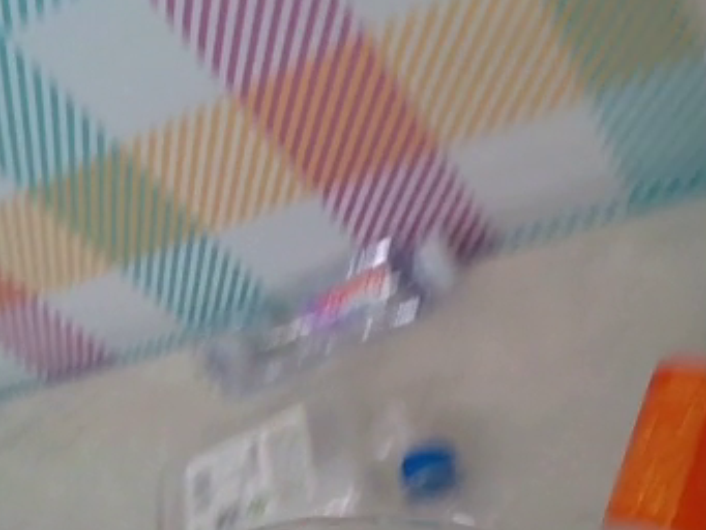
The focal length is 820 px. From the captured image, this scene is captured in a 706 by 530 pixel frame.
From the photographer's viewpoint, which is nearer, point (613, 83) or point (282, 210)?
point (613, 83)

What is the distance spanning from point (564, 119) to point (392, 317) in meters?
0.154

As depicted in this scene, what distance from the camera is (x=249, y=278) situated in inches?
23.41

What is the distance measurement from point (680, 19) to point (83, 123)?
333 mm

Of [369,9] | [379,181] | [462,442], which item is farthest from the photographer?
[379,181]

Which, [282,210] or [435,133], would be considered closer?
[435,133]

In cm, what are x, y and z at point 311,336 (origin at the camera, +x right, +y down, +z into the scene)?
(-2.6, 4.7, 52.2)

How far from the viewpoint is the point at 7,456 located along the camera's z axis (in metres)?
0.672

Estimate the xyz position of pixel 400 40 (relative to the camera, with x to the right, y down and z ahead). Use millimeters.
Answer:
(25, -115, 432)

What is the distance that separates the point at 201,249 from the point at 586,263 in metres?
0.261

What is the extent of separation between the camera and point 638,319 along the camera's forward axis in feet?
1.442

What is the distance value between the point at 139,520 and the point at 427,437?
220mm

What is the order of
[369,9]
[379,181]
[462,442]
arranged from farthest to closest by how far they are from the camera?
[379,181] > [462,442] > [369,9]

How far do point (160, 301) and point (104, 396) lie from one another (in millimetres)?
96

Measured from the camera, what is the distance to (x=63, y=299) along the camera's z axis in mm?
637

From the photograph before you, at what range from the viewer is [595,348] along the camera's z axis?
0.443 metres

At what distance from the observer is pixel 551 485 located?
1.335 feet

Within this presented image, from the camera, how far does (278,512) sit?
42.2 cm

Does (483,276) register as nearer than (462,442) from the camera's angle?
No

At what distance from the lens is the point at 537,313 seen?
47.7 centimetres

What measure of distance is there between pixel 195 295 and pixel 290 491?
0.230m

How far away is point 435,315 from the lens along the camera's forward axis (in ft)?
1.693

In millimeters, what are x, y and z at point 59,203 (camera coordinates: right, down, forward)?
(-196, -40, 551)
